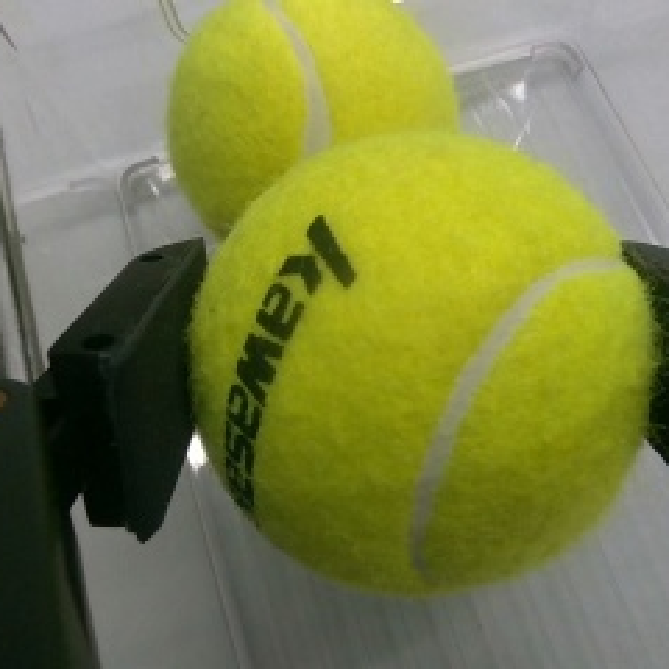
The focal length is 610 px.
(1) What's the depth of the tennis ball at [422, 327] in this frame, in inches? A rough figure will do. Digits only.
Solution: 3
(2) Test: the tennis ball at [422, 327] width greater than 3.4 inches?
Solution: No
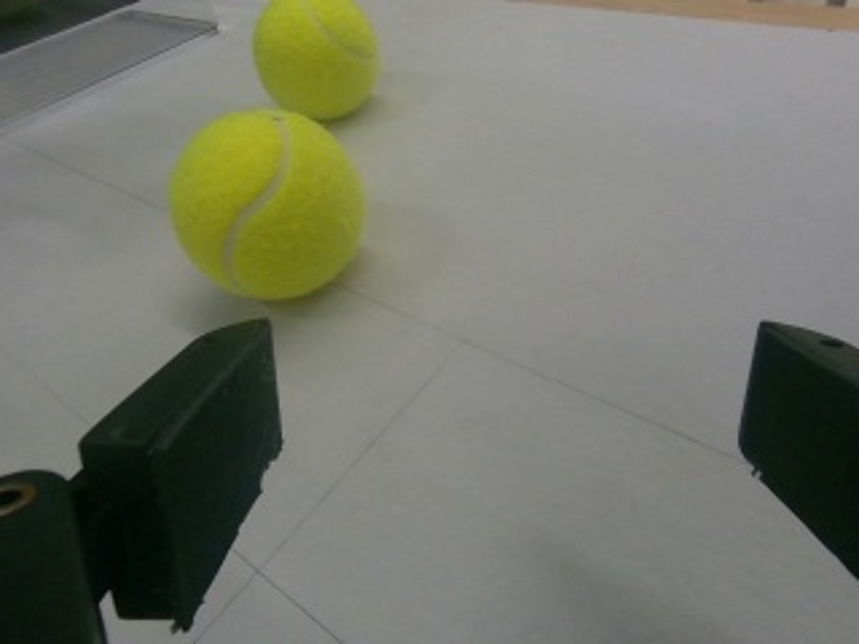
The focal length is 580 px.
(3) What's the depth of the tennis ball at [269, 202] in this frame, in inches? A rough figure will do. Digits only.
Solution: 7
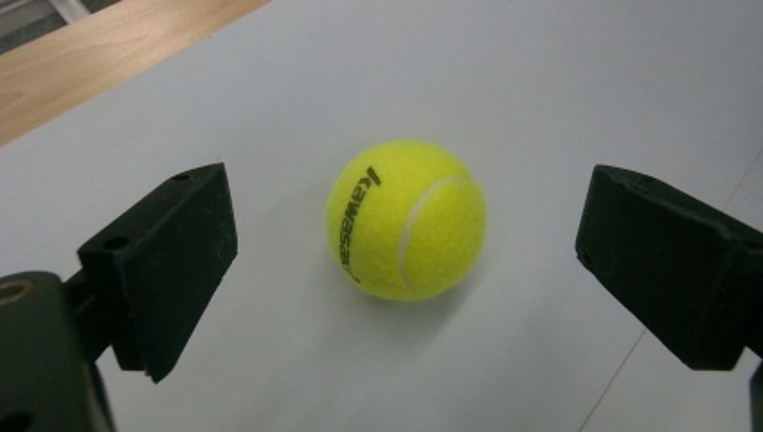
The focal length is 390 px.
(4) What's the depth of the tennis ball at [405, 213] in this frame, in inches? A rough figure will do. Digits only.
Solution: 5
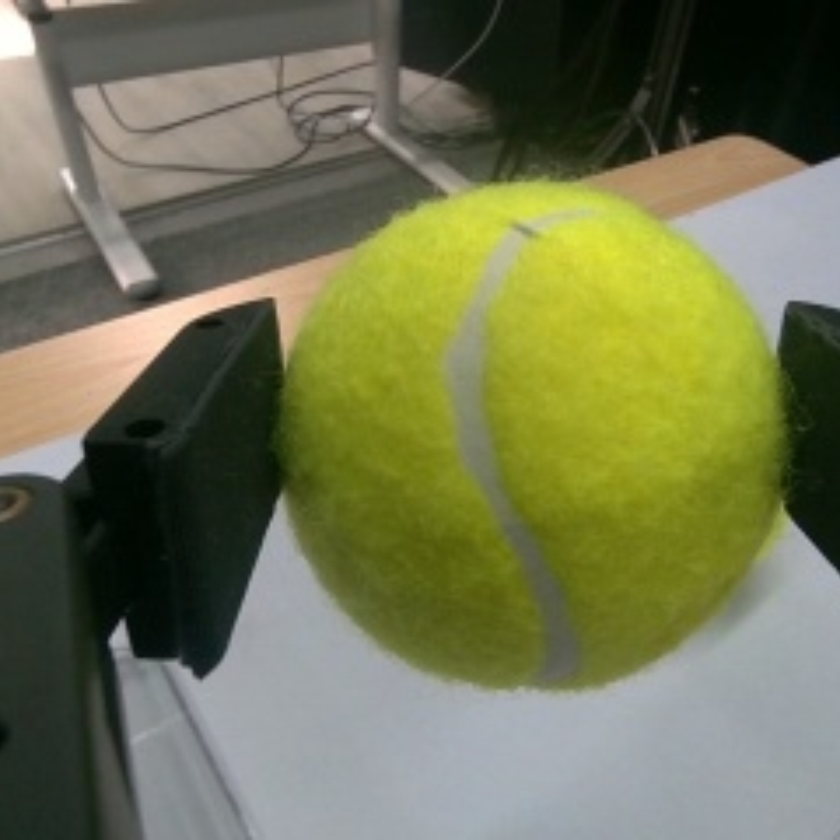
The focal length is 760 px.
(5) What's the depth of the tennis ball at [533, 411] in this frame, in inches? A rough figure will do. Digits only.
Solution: 3
